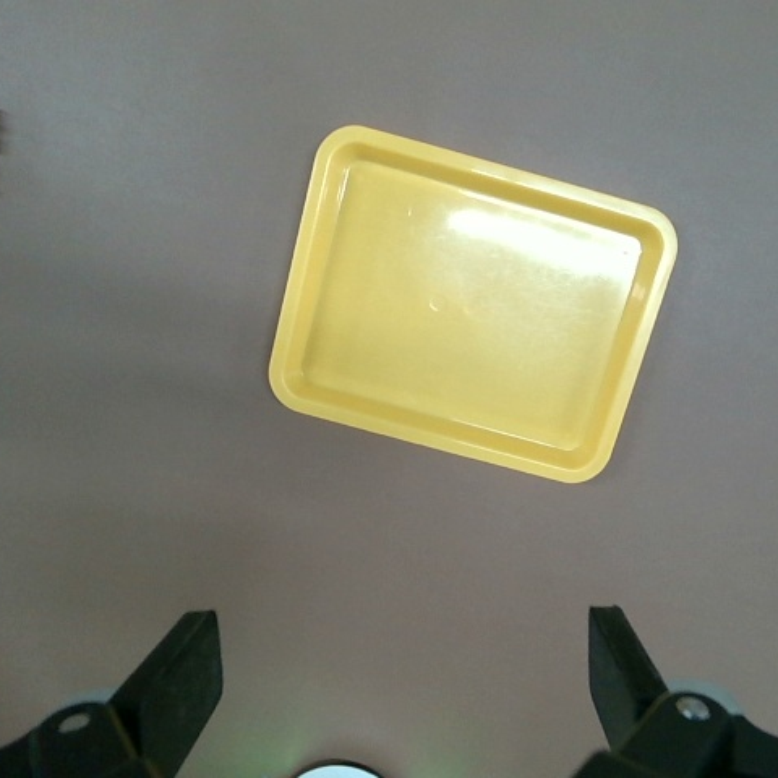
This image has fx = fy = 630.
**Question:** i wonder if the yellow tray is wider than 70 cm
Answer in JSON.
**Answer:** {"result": false}

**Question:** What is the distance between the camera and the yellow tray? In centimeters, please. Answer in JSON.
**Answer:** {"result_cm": 59.8}

